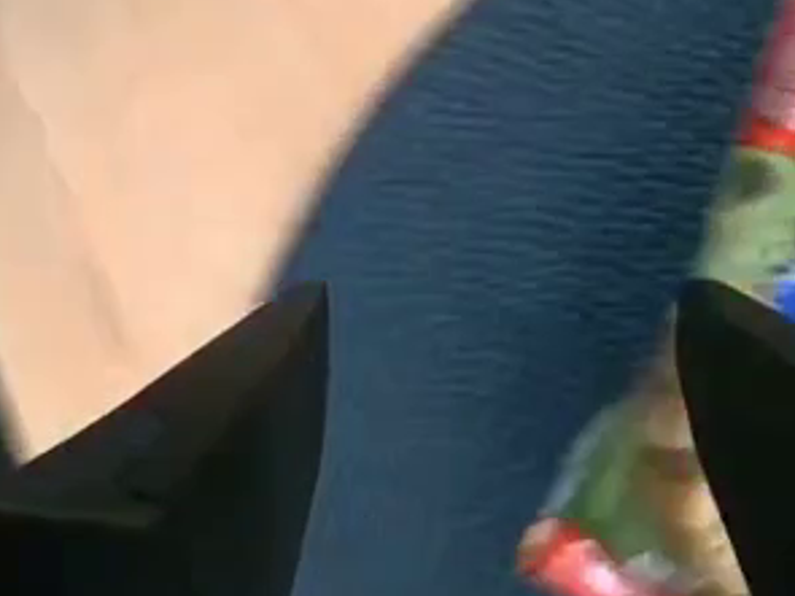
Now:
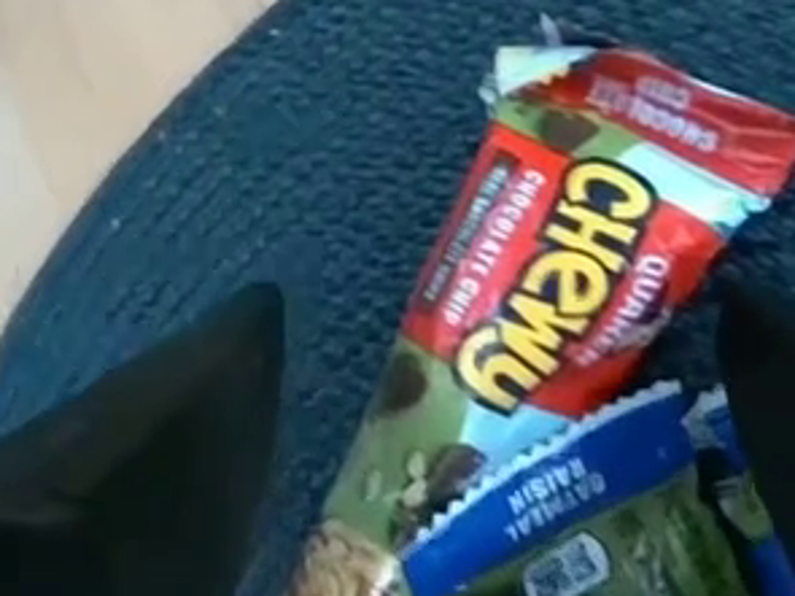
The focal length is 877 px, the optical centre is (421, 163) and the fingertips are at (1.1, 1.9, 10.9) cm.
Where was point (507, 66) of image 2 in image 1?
out of view
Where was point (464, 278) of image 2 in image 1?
out of view
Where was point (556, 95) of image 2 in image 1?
out of view
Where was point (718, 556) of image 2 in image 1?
out of view
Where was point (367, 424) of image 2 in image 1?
[722, 211]
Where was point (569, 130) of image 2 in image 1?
out of view
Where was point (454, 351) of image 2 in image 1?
out of view
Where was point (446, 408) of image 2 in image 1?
out of view
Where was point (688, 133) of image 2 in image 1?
out of view
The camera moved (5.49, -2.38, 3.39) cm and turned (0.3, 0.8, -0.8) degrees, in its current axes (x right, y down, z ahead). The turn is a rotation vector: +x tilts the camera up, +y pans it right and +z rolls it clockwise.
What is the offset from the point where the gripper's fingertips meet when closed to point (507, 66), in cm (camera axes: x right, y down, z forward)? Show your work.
Match in image 1: out of view, so can't triangulate
Depth ≈ 12.4 cm
Right of the camera = (x - centre x) · depth / focal length = (507 - 421) · 12.4 / 877 = 1.2 cm
Down from the camera = (y - centre y) · depth / focal length = (66 - 163) · 12.4 / 877 = -1.4 cm
From the fingertips = (right, down, depth) - fingertips = (1.2, -1.4, 12.4) - (1.1, 1.9, 10.9) = (0.1, -3.3, 1.5) cm
Would closing now pinch that exact spot? no
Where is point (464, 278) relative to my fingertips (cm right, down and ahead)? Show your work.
Match in image 1: out of view, so can't triangulate
Depth ≈ 11.3 cm
Right of the camera = (x - centre x) · depth / focal length = (464 - 421) · 11.3 / 877 = 0.6 cm
Down from the camera = (y - centre y) · depth / focal length = (278 - 163) · 11.3 / 877 = 1.5 cm
From the fingertips = (right, down, depth) - fingertips = (0.6, 1.5, 11.3) - (1.1, 1.9, 10.9) = (-0.5, -0.4, 0.4) cm
Would closing now pinch that exact spot? yes
